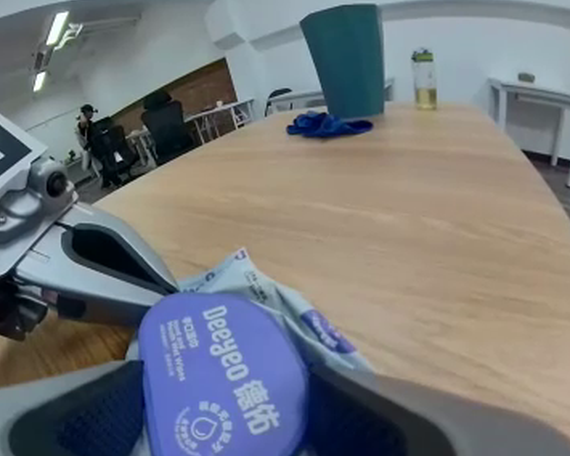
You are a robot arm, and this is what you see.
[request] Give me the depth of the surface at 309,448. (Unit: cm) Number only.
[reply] 7.3
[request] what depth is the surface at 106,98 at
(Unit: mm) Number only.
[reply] 4355
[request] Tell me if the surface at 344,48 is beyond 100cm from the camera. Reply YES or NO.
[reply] NO.
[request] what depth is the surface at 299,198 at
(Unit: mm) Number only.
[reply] 295
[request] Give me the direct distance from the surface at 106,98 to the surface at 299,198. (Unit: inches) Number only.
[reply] 256.9
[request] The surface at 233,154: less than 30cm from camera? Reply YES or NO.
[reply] NO.
